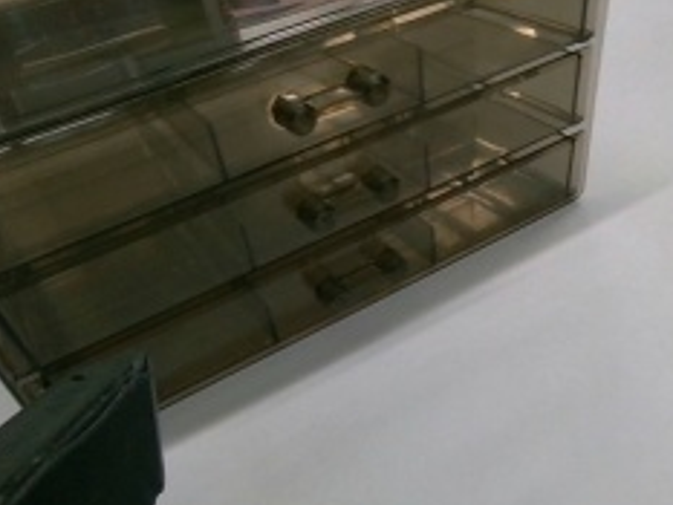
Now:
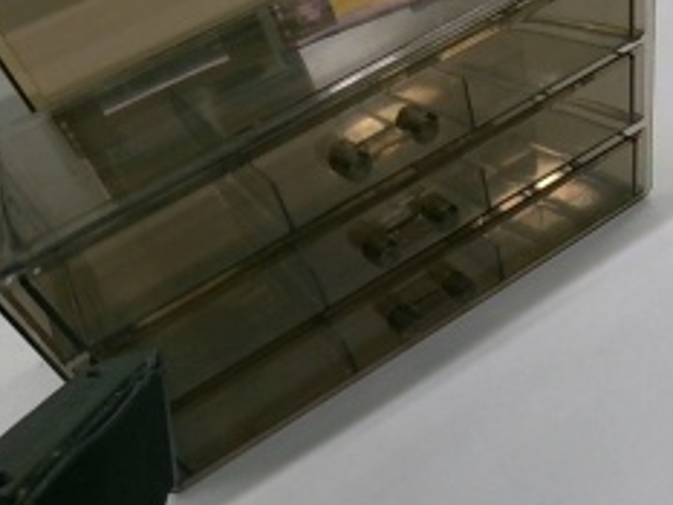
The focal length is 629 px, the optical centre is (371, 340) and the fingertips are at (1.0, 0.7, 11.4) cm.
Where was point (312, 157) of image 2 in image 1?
[253, 103]
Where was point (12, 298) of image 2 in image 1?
out of view
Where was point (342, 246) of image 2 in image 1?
[275, 205]
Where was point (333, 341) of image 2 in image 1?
[255, 307]
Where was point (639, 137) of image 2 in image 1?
[577, 138]
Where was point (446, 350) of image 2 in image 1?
[371, 328]
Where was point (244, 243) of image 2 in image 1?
[169, 189]
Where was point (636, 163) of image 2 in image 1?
[572, 164]
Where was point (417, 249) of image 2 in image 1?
[350, 220]
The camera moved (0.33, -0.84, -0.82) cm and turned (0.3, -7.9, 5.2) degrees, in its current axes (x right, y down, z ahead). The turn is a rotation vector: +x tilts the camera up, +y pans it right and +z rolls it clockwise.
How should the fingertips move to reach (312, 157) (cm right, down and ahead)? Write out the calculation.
In image 1: (253, 103)
Lens distortion: small
Corrected for the turn = (253, 103) rotated by (-0.3, 7.9, -5.2) degrees = (321, 119)
Disparity in y = 119 - 157 = -38 px
Pixels from centre = 119 - 340 = -221 px
Depth = (focal length × move down - pixels from centre × move ahead) / disparity = (629 × (-0.84) - (-221) × (-0.82)) / (-38) = (-528.36 - 181.22) / (-38) = -709.58 / (-38) = 18.7 cm
Right of the camera = (x - centre x) × depth / focal length = (312 - 371) × 18.7 / 629 = -1.8 cm
Down from the camera = (y - centre y) × depth / focal length = (157 - 340) × 18.7 / 629 = -5.4 cm
From the fingertips = (right, down, depth) - fingertips = (-1.8, -5.4, 18.7) - (1.0, 0.7, 11.4) = (-2.8, -6.1, 7.3) cm
If I closed now, would that point be between the fingertips? no
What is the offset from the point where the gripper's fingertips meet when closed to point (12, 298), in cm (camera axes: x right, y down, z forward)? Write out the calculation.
In image 1: out of view, so can't triangulate
Estimated depth ≈ 16.5 cm
Right of the camera = (x - centre x) × depth / focal length = (12 - 371) × 16.5 / 629 = -9.4 cm
Down from the camera = (y - centre y) × depth / focal length = (298 - 340) × 16.5 / 629 = -1.1 cm
From the fingertips = (right, down, depth) - fingertips = (-9.4, -1.1, 16.5) - (1.0, 0.7, 11.4) = (-10.4, -1.8, 5.1) cm
If I closed now, would that point be between the fingertips? no
